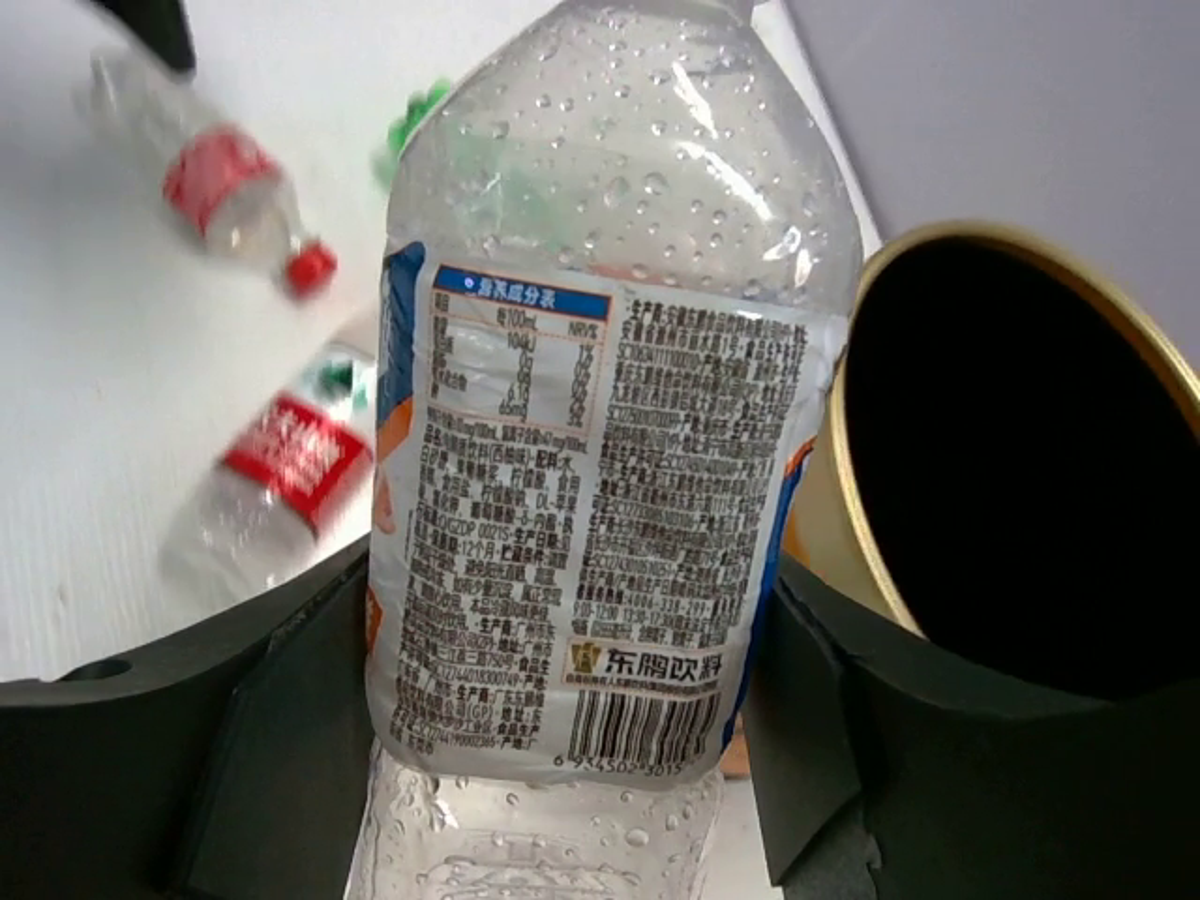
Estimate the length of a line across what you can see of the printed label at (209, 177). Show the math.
Physical span: about 5.8 cm
Endpoints: (175, 205), (255, 143)
Span in pixels = sqrt((255 - 175)^2 + (205 - 143)^2) = 101 px
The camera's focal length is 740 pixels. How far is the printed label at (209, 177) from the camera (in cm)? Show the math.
Depth = focal length * physical span / span in pixels = 740 * 5.8 / 101 = 42.5 cm
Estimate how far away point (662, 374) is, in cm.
8.6
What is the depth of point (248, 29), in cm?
53.2
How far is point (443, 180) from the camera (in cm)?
8.6
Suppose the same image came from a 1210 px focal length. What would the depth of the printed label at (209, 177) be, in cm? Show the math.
Depth = focal length * physical span / span in pixels = 1210 * 5.8 / 101 = 69.5 cm
